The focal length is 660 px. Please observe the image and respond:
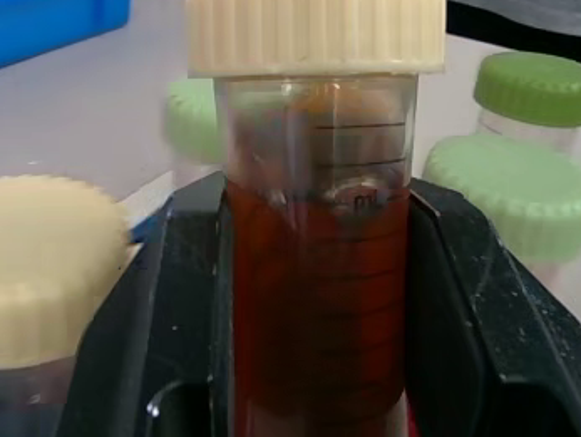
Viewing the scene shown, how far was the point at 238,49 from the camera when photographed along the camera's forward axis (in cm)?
7.6

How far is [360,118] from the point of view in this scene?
0.249 feet

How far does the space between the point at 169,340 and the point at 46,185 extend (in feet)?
0.205

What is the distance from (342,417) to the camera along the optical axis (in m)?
0.086

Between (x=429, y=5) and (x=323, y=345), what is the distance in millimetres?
43

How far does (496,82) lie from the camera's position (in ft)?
0.621

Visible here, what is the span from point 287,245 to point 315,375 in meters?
0.018

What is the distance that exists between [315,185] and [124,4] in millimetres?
513

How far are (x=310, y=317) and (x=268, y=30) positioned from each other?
3.4 centimetres

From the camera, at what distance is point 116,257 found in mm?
100

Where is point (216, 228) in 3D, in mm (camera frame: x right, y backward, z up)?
(-8, -76, -1)

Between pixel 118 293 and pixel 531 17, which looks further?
pixel 531 17

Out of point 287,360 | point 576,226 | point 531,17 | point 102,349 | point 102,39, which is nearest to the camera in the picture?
point 102,349

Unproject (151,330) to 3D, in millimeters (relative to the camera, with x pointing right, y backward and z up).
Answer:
(-13, -62, -10)

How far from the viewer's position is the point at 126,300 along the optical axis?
70 millimetres

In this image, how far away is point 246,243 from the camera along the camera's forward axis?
8.3 cm

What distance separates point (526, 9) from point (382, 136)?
0.725 metres

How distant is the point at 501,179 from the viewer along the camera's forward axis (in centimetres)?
13.6

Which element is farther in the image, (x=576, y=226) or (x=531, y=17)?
(x=531, y=17)

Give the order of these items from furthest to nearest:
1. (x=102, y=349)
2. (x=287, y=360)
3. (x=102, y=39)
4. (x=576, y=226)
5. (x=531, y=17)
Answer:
(x=531, y=17), (x=102, y=39), (x=576, y=226), (x=287, y=360), (x=102, y=349)

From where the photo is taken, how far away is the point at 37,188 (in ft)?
0.367

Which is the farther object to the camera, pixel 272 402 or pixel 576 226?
pixel 576 226

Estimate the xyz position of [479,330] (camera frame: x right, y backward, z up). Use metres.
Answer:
(0.018, -0.065, -0.011)
